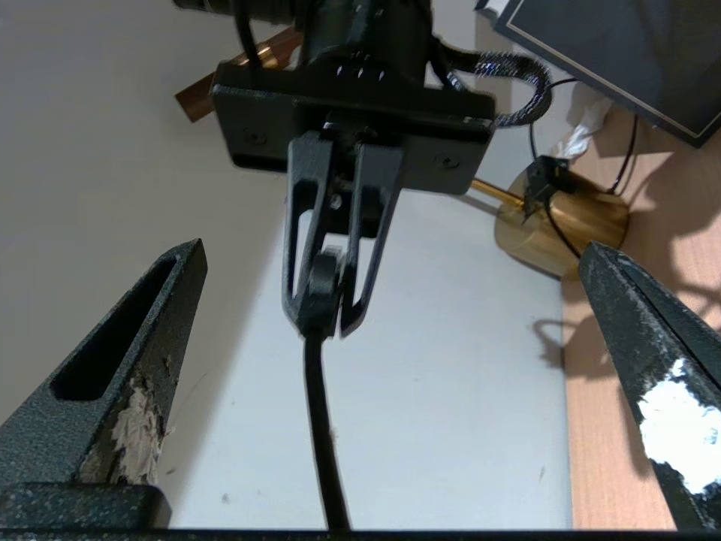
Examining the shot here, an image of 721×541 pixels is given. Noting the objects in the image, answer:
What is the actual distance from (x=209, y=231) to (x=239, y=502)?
0.796 feet

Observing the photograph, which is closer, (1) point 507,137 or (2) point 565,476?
(2) point 565,476

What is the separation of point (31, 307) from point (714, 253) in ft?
1.90

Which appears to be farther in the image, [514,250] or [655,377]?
[514,250]

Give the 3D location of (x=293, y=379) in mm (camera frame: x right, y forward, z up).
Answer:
(-61, 426, -97)

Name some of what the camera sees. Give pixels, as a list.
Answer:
- cable [321, 428]

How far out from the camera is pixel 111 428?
0.07m

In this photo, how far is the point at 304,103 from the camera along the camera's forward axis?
0.17 m

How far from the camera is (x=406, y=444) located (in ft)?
1.44

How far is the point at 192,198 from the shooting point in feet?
1.54

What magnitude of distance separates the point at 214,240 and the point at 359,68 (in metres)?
0.31

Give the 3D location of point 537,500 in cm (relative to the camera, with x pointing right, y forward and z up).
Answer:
(17.0, 46.2, -22.2)

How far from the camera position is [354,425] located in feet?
1.40

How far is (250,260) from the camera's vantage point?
1.525ft

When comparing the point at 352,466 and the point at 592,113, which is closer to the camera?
the point at 352,466

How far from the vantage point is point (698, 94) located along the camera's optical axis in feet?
1.48

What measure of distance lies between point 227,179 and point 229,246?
0.262 feet

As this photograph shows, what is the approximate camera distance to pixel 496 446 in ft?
1.55
